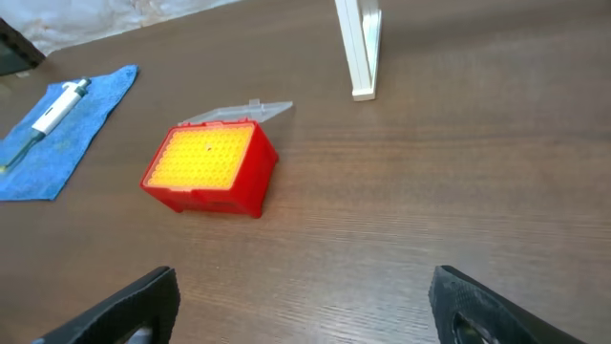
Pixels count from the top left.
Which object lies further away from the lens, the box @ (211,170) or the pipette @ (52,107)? pipette
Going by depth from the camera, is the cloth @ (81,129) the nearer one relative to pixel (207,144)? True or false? false
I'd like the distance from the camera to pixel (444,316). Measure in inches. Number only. 3.5
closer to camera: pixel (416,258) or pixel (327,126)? pixel (416,258)
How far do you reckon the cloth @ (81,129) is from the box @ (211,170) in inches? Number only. 16.8
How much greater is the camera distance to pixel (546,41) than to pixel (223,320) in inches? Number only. 1.9
